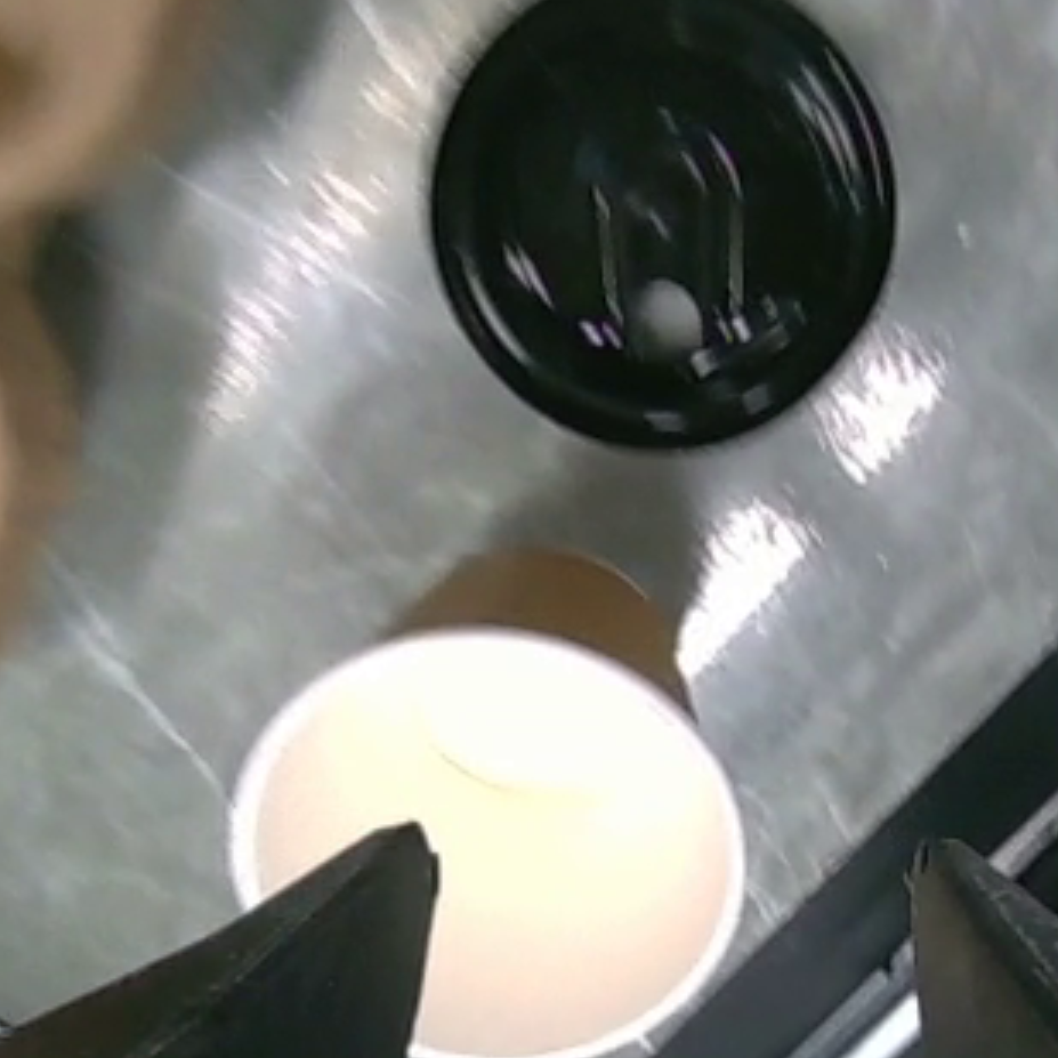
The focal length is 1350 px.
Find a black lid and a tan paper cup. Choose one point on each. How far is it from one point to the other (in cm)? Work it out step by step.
Black lid: pixel (662, 200), depth ~ 26.4 cm
Tan paper cup: pixel (515, 724), depth ~ 32.3 cm
Offset across the image ~ 11.1 cm
Depth offset = 32.3 - 26.4 = 5.9 cm
Straight-line distance = sqrt(offset across the image**2 + depth offset**2) = sqrt(11.1**2 + 5.9**2) = 12.6 cm
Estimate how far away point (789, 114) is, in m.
0.255
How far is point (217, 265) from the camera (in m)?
0.278
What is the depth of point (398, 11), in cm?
26.0
